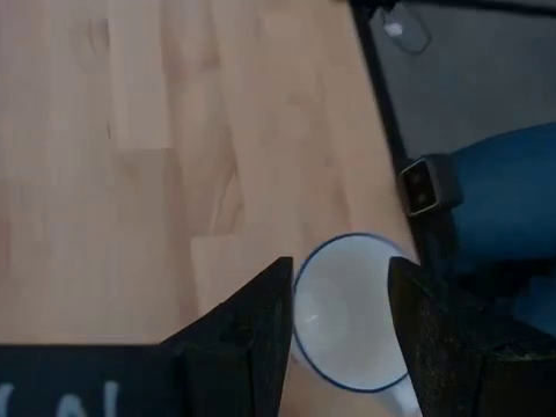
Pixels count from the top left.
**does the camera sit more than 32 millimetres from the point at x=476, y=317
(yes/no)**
Yes

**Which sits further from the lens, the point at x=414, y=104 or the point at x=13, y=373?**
The point at x=414, y=104

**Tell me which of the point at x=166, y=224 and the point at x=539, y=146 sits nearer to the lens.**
The point at x=166, y=224

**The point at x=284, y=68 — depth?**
371 millimetres

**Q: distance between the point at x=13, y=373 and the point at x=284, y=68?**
369 millimetres

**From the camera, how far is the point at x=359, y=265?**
217 millimetres

